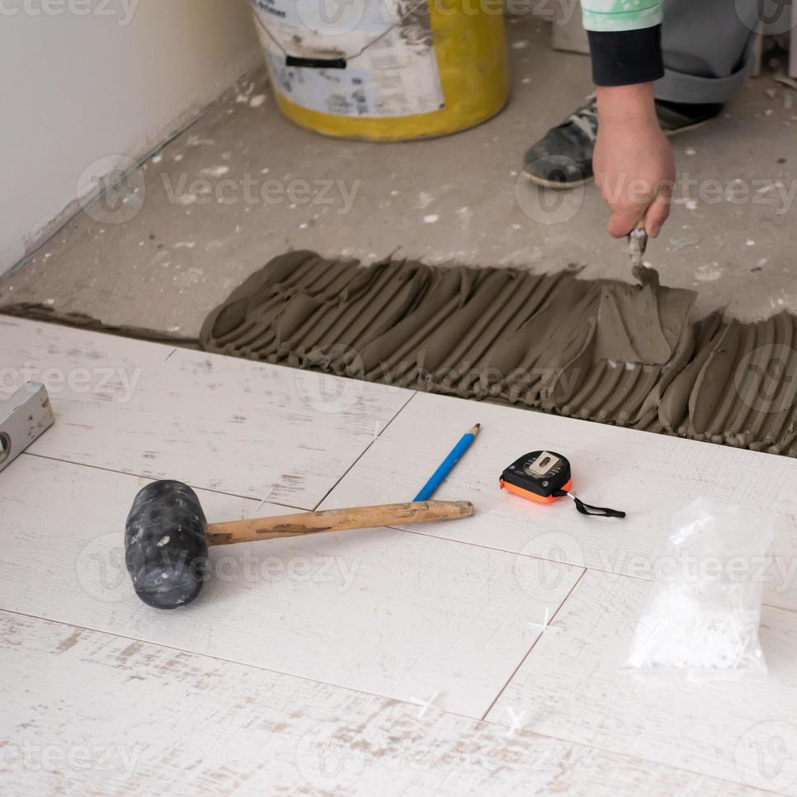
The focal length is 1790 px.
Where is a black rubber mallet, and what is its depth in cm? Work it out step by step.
Pixel: (189, 536)
Endpoints: (126, 550), (470, 504)
Size in the image = sqrt((470 - 126)**2 + (550 - 504)**2) = 347 px
True size ~ 29.7 cm
Distance from the camera = focal length * true size / size in the image = 1790 * 29.7 / 347 = 153.2 cm
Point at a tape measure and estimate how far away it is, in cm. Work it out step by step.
Pixel: (547, 482)
Endpoints: (509, 464), (625, 516)
Size in the image = sqrt((625 - 509)**2 + (516 - 464)**2) = 127 px
True size ~ 11.6 cm
Distance from the camera = focal length * true size / size in the image = 1790 * 11.6 / 127 = 163.5 cm
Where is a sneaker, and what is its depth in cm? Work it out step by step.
Pixel: (581, 137)
Endpoints: (522, 168), (721, 106)
Size in the image = sqrt((721 - 522)**2 + (168 - 106)**2) = 208 px
True size ~ 24.7 cm
Distance from the camera = focal length * true size / size in the image = 1790 * 24.7 / 208 = 212.6 cm
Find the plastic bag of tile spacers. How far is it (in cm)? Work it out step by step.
Pixel: (705, 599)
Endpoints: (684, 679), (733, 506)
Size in the image = sqrt((733 - 684)**2 + (679 - 506)**2) = 180 px
True size ~ 14.8 cm
Distance from the camera = focal length * true size / size in the image = 1790 * 14.8 / 180 = 147.2 cm
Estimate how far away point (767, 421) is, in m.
1.72
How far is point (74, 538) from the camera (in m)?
1.63
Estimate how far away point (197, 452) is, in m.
1.72
